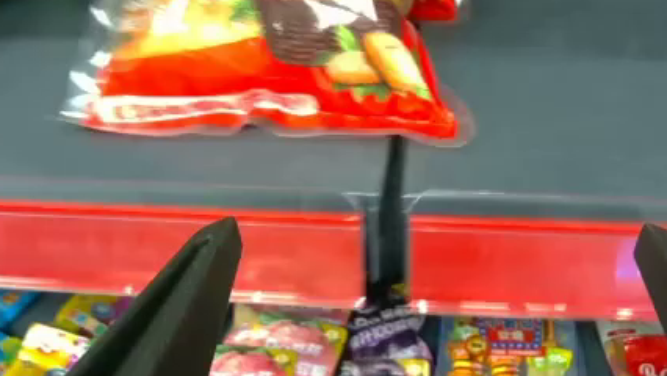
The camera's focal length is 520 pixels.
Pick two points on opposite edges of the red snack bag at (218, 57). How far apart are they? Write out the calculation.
Physical size ≈ 15.2 cm
Edges: (85, 57), (429, 57)
Apparent size = 429 - 85 = 344 px
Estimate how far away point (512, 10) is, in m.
0.28
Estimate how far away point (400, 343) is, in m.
0.50
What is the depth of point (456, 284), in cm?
18.8
